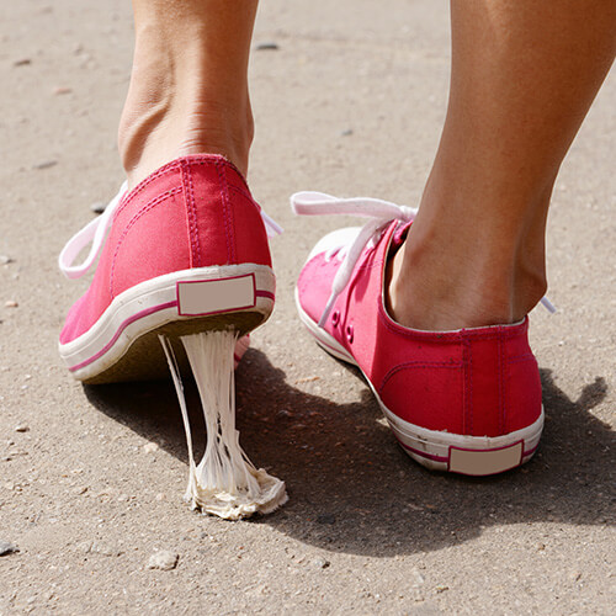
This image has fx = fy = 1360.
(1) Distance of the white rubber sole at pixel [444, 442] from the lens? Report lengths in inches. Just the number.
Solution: 27.0
